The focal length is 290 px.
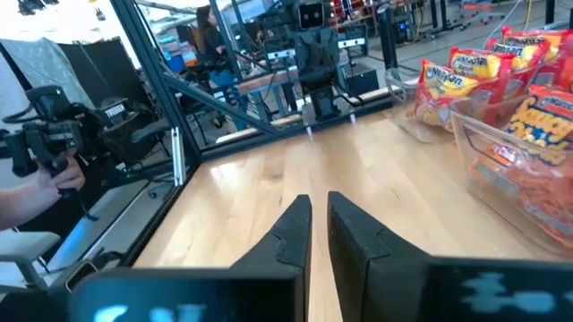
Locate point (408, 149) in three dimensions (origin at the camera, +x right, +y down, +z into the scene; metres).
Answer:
(0.203, -0.018, 0.479)

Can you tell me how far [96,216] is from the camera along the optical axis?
271.5cm

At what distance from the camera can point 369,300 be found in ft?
0.208

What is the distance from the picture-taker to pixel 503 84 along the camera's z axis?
0.446 meters

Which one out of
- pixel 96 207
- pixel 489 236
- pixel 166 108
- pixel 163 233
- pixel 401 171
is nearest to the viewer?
pixel 489 236

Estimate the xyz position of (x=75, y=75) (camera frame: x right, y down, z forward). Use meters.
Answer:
(-2.133, -0.867, 2.921)

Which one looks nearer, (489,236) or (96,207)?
(489,236)

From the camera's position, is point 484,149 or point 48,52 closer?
point 484,149

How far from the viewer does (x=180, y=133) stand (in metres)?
0.710

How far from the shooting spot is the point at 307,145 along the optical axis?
63.5 cm

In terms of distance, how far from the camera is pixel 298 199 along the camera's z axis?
0.327 feet

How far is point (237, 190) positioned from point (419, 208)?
1.044 feet

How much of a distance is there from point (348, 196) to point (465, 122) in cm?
17.3

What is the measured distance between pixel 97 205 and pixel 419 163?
3.370m

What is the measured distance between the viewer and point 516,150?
264 millimetres

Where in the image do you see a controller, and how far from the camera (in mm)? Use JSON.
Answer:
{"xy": [45, 153], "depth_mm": 446}

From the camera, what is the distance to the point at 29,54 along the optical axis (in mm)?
2583

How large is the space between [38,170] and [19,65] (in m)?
2.903
